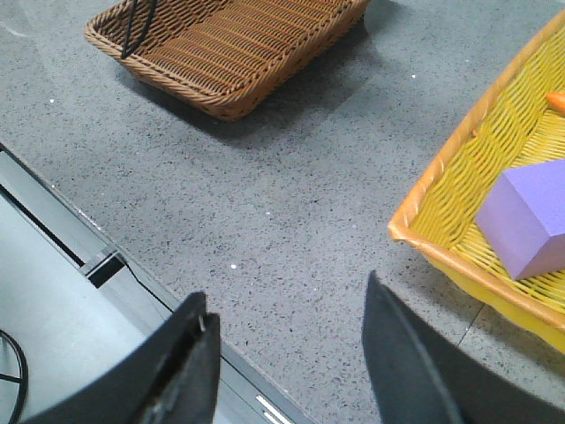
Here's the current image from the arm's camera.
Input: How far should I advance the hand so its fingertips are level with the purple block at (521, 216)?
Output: I'd say 7.3 in.
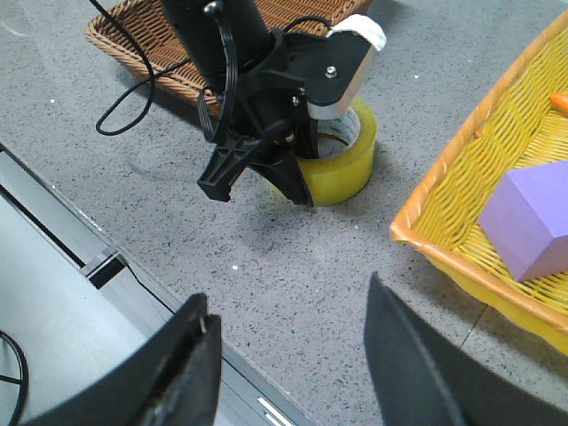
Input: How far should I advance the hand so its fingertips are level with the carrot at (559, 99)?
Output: I'd say 13.9 in.
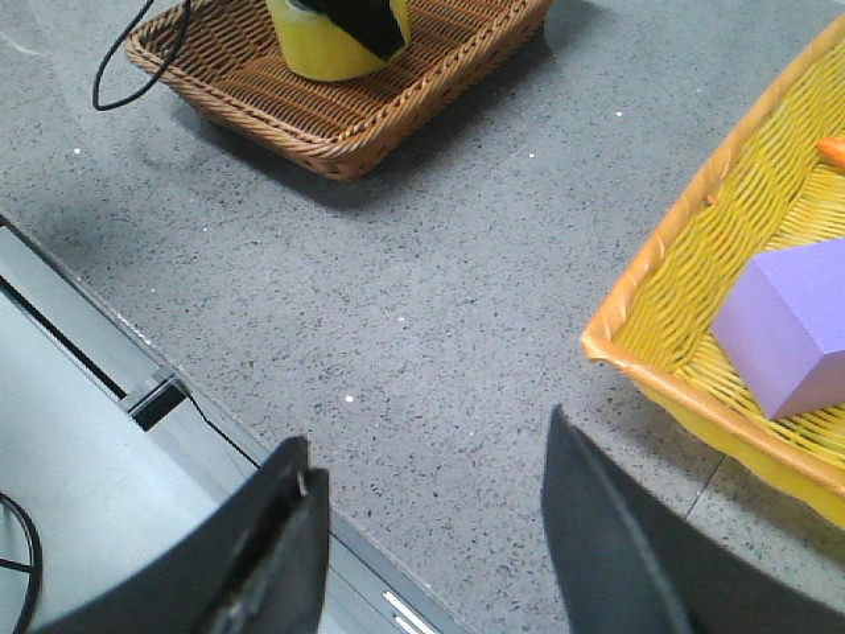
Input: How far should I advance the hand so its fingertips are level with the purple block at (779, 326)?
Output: I'd say 7.3 in.
